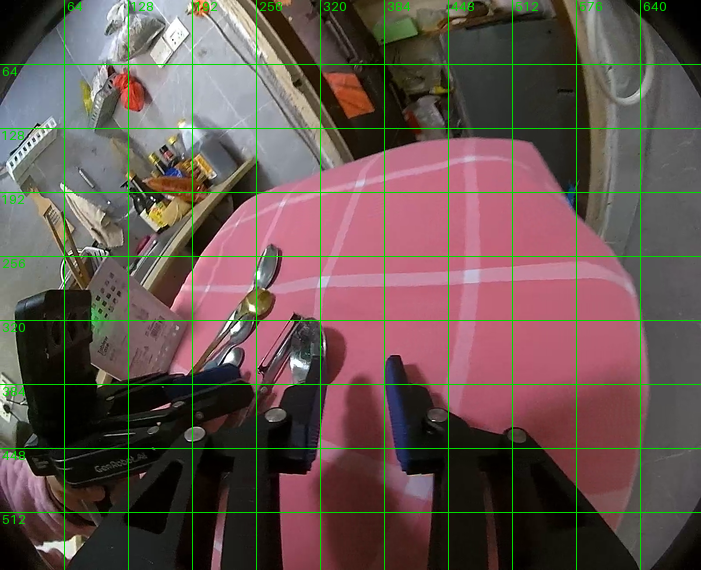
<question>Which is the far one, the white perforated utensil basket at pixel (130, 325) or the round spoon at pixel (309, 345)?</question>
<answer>the white perforated utensil basket</answer>
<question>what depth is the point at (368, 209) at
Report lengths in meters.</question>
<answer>roughly 0.207 m</answer>
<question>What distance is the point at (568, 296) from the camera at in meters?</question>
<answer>roughly 0.098 m</answer>
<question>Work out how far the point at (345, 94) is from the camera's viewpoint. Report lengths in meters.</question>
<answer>roughly 1.108 m</answer>
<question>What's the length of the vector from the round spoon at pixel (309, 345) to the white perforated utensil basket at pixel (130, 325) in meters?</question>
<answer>roughly 0.225 m</answer>
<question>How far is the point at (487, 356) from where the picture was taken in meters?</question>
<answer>roughly 0.106 m</answer>
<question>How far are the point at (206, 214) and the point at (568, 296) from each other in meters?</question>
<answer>roughly 0.708 m</answer>
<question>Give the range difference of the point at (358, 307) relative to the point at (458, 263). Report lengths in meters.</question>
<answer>roughly 0.022 m</answer>
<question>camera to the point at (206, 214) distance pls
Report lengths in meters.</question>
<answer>roughly 0.587 m</answer>
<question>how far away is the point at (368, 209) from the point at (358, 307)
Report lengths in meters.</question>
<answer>roughly 0.087 m</answer>
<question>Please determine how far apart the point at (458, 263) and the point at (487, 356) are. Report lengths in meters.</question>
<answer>roughly 0.058 m</answer>
